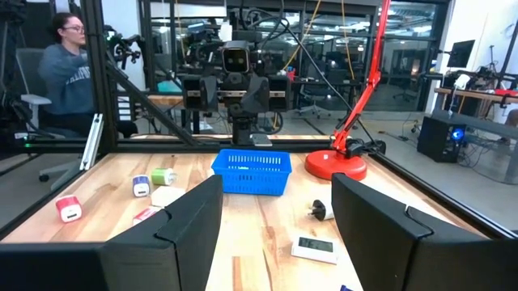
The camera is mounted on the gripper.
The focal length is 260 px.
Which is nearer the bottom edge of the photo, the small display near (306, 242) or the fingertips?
the small display near (306, 242)
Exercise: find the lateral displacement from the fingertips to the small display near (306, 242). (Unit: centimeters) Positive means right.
5.8
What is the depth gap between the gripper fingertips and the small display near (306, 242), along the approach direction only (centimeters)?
20.2
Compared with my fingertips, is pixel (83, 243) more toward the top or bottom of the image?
bottom
